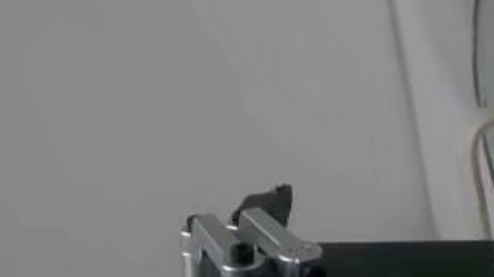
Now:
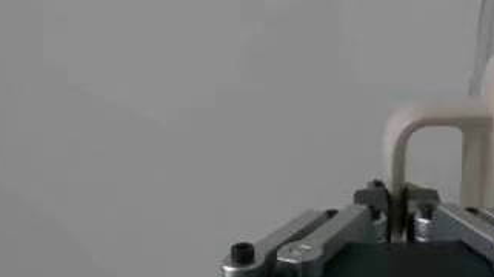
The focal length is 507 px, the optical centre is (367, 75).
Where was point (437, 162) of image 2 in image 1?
[344, 220]
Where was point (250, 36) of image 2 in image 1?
[137, 126]
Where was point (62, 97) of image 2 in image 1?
out of view
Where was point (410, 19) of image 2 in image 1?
[295, 88]
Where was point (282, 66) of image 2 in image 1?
[175, 152]
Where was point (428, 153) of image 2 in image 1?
[334, 213]
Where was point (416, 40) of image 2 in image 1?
[304, 107]
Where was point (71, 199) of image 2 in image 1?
out of view
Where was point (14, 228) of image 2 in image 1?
out of view
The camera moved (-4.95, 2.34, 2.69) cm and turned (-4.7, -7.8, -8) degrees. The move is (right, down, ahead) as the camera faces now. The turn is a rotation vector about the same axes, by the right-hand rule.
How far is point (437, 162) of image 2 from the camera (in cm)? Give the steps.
Match in image 1: (344, 220)
Lens distortion: small
With the camera's turn undone = (344, 220) rotated by (4.7, 7.8, 8) degrees = (396, 176)
Shift in x = 396 - 437 = -41 px
Pixels from centre = 396 - 367 = 29 px
Depth = (focal length · move right - pixels from centre · move ahead) / shift = (507 · (-4.95) - 29 · 2.69) / (-41) = (-2509.65 - 78.01) / (-41) = -2587.66 / (-41) = 63.1 cm
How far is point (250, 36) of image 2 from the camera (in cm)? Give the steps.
Match in image 1: (137, 126)
Lens distortion: small
With the camera's turn undone = (137, 126) rotated by (4.7, 7.8, 8) degrees = (214, 57)
Shift in x = 214 - 250 = -36 px
Pixels from centre = 214 - 367 = -153 px
Depth = (focal length · move right - pixels from centre · move ahead) / shift = (507 · (-4.95) - (-153) · 2.69) / (-36) = (-2509.65 - (-411.57)) / (-36) = -2098.08 / (-36) = 58.3 cm
